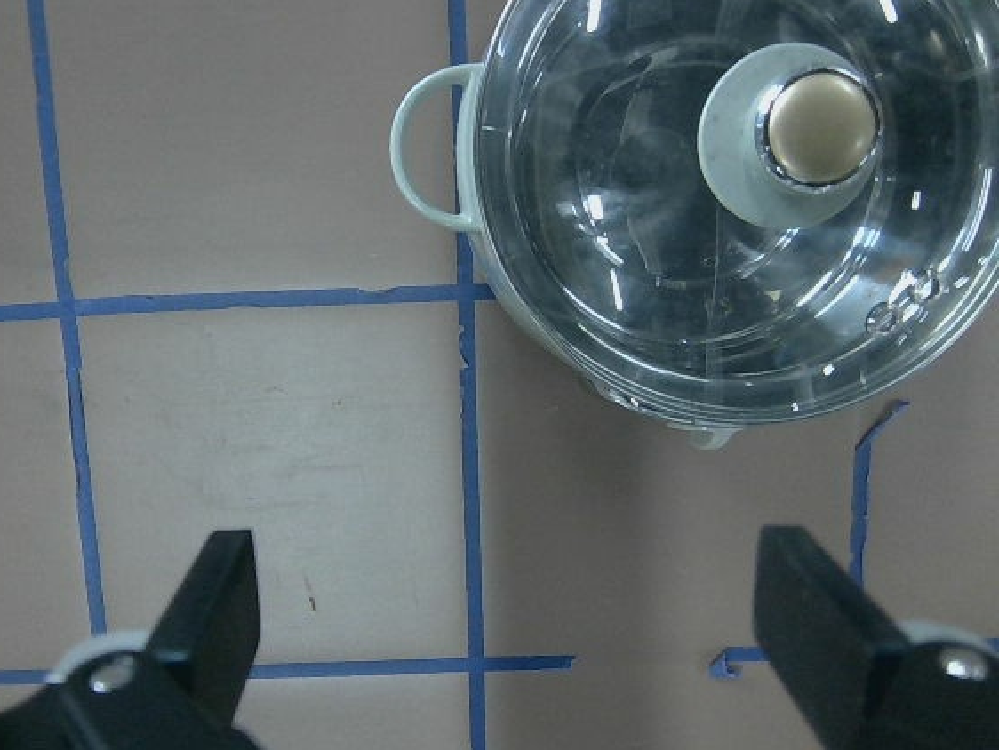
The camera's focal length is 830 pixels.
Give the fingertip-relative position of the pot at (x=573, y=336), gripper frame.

4 centimeters right, 0 centimeters up, 21 centimeters forward

